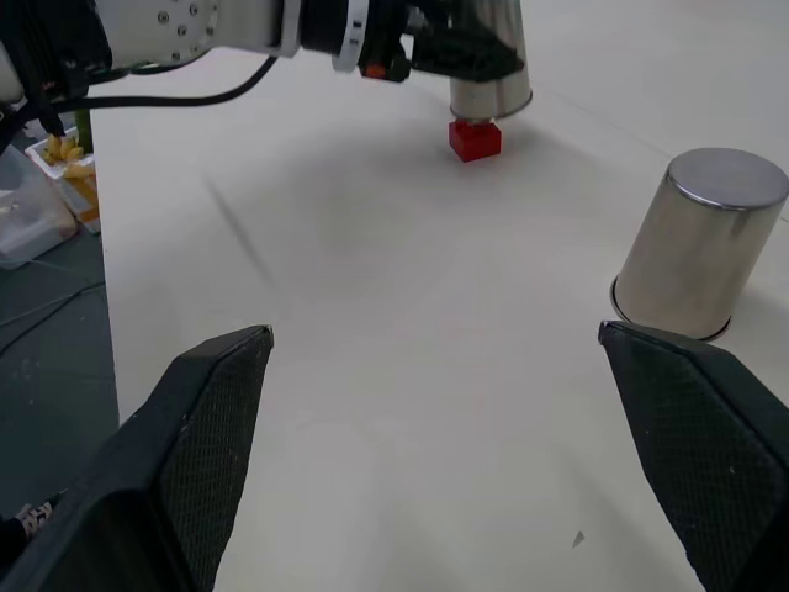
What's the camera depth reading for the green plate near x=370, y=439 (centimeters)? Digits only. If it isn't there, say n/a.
n/a

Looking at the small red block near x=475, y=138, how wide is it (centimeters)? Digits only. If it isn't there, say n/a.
2.8

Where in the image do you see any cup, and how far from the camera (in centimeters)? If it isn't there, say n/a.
x=493, y=96, 34.4 centimetres

